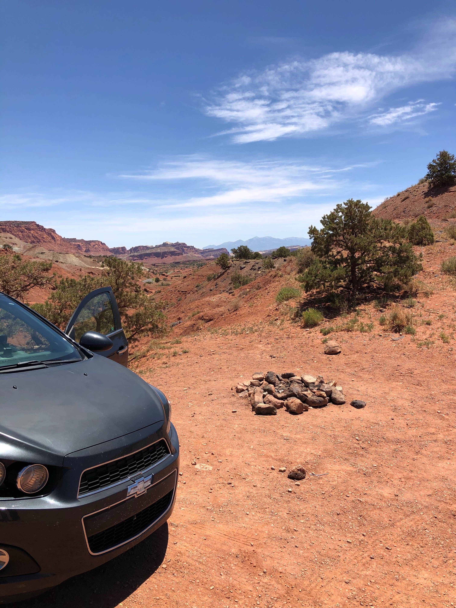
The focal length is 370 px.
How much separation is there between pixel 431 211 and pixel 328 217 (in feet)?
50.2

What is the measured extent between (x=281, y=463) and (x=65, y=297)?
1195 centimetres

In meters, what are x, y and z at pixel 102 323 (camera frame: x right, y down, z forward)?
(-1.64, 0.26, 4.77)

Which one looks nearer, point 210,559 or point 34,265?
point 210,559

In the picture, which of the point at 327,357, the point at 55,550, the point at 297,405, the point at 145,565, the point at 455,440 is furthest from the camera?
the point at 327,357

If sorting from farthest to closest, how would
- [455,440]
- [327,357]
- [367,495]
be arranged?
[327,357] > [455,440] > [367,495]

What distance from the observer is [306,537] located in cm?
304

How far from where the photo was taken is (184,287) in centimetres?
3847

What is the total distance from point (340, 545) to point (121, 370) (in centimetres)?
228

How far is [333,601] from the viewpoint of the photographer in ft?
8.02

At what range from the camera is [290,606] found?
238 centimetres

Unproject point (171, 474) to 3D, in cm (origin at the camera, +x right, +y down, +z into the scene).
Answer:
(-38, 117, 252)

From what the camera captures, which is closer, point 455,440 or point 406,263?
point 455,440

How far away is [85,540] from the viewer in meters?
1.95

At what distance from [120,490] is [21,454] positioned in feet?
1.88

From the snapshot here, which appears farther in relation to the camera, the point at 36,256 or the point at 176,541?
the point at 36,256

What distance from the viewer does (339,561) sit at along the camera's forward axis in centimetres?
279

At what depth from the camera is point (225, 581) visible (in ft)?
8.35

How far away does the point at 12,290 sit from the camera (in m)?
14.8

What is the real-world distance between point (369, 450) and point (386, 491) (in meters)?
0.84

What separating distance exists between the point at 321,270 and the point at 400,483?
966 cm

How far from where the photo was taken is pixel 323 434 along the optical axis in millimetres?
4918

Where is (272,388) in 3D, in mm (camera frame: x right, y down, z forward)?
(763, 1434, 6246)
